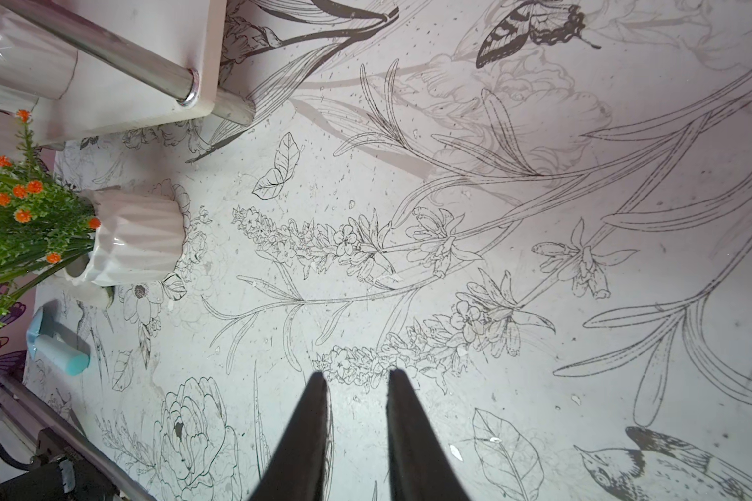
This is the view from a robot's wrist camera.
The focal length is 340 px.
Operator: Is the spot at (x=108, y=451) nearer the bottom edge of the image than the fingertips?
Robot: Yes
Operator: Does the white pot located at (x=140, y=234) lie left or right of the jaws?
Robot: Left
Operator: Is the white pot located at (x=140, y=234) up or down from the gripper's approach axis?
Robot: Down
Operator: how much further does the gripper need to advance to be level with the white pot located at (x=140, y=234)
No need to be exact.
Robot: ~9 inches
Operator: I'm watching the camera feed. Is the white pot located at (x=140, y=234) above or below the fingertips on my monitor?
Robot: Above
